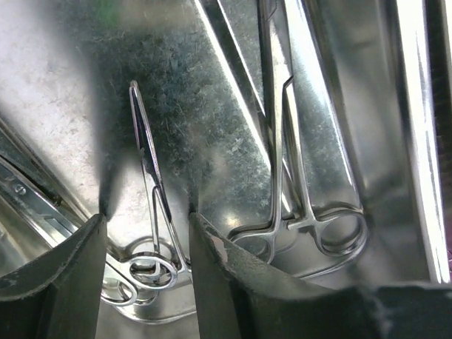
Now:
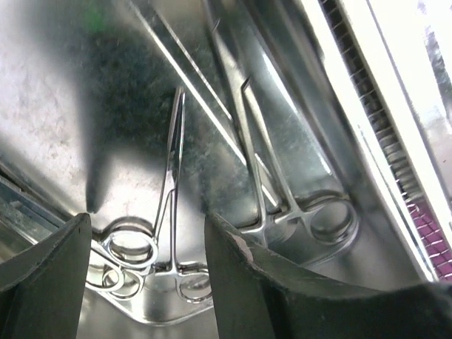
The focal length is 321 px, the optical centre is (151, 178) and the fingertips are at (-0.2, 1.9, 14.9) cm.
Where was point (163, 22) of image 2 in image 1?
[217, 2]
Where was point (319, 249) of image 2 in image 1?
[325, 259]
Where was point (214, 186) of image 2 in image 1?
[234, 184]
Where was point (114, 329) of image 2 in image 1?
[104, 326]
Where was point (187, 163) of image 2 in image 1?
[212, 157]
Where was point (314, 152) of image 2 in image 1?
[339, 161]
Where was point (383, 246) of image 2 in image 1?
[391, 259]
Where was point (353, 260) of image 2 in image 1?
[359, 272]
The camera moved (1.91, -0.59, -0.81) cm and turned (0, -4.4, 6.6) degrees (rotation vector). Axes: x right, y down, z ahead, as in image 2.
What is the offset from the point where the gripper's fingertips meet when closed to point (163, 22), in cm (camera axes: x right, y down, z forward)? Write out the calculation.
Match in image 1: (217, 2)
Lens distortion: small
Without the rotation = (217, 2) rotated by (0, 4.4, -6.6) degrees = (222, -9)
Disparity in x = 222 - 163 = 59 px
Pixels from centre = 222 - 151 = 71 px
Depth = (focal length × move right - pixels from centre × move ahead) / disparity = (321 × 1.91 - 71 × (-0.81)) / 59 = (613.11 - (-57.51)) / 59 = 670.62 / 59 = 11.4 cm
Right of the camera = (x - centre x) × depth / focal length = (163 - 151) × 11.4 / 321 = 0.4 cm
Down from the camera = (y - centre y) × depth / focal length = (22 - 178) × 11.4 / 321 = -5.5 cm
From the fingertips = (right, down, depth) - fingertips = (0.4, -5.5, 11.4) - (-0.2, 1.9, 14.9) = (0.6, -7.4, -3.5) cm
Would closing now pinch that exact spot? no
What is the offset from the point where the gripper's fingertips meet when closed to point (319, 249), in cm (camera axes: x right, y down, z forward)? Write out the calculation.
Match in image 1: (325, 259)
Lens distortion: small
Without the rotation = (325, 259) rotated by (0, 4.4, -6.6) degrees = (367, 240)
Disparity in x = 367 - 319 = 48 px
Pixels from centre = 367 - 151 = 216 px
Depth = (focal length × move right - pixels from centre × move ahead) / disparity = (321 × 1.91 - 216 × (-0.81)) / 48 = (613.11 - (-174.96)) / 48 = 788.07 / 48 = 16.4 cm
Right of the camera = (x - centre x) × depth / focal length = (319 - 151) × 16.4 / 321 = 8.6 cm
Down from the camera = (y - centre y) × depth / focal length = (249 - 178) × 16.4 / 321 = 3.6 cm
From the fingertips = (right, down, depth) - fingertips = (8.6, 3.6, 16.4) - (-0.2, 1.9, 14.9) = (8.8, 1.7, 1.5) cm
Would closing now pinch that exact spot? no
